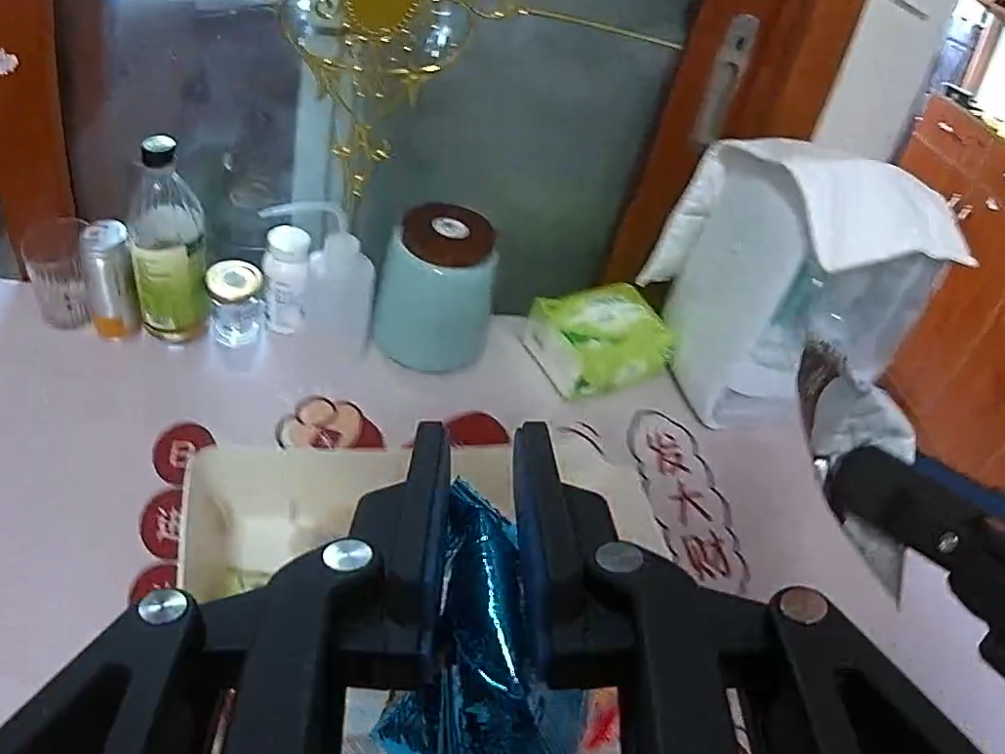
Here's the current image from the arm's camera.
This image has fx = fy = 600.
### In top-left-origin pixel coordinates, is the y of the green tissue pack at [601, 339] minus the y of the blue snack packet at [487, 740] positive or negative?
negative

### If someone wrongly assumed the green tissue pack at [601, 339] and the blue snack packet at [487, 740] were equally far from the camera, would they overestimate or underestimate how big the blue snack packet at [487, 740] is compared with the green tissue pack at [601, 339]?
overestimate

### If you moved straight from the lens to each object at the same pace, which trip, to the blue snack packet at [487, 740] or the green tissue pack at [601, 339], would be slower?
the green tissue pack

